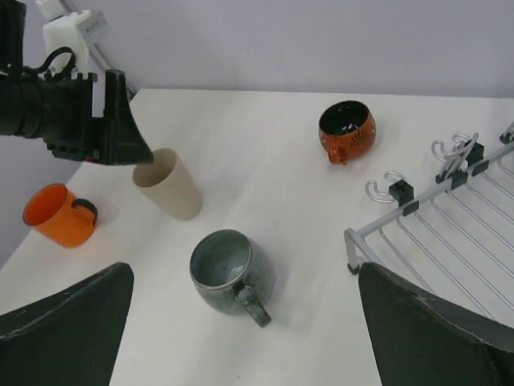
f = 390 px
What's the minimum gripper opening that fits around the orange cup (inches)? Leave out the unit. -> 3.3
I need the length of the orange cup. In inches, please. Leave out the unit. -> 4.6
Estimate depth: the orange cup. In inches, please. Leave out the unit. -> 24.4
